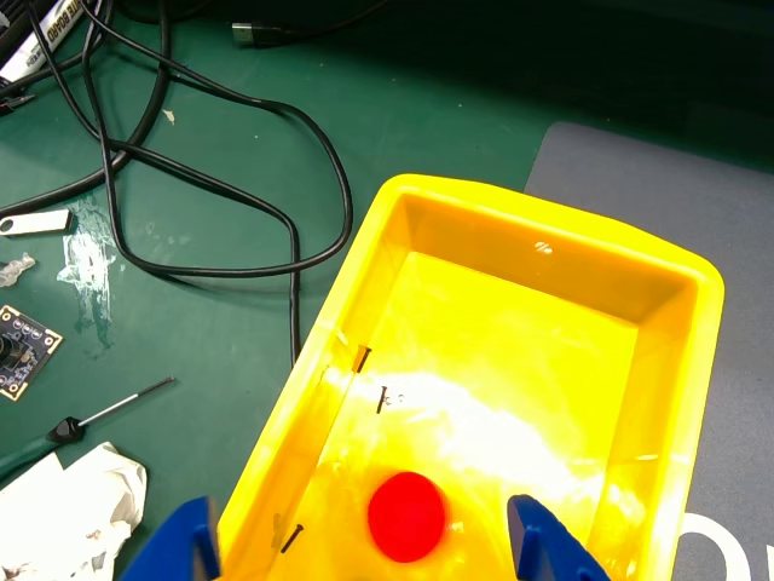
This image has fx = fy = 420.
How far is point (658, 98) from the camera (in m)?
0.224
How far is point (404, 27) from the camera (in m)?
0.263
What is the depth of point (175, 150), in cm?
25.6
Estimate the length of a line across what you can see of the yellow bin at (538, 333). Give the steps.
Physical size ≈ 13.6 cm
Opposite edges: (292, 370), (696, 444)
Size in pixels = √((696 − 292)² + (444 − 370)²) = 411 px
